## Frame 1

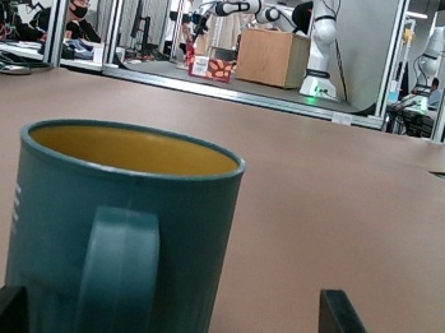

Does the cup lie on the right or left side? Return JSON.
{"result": "left"}

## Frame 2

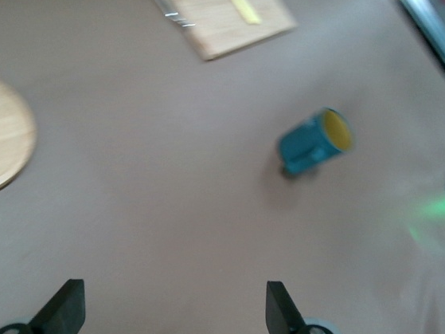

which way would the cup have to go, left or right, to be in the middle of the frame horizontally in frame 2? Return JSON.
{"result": "left"}

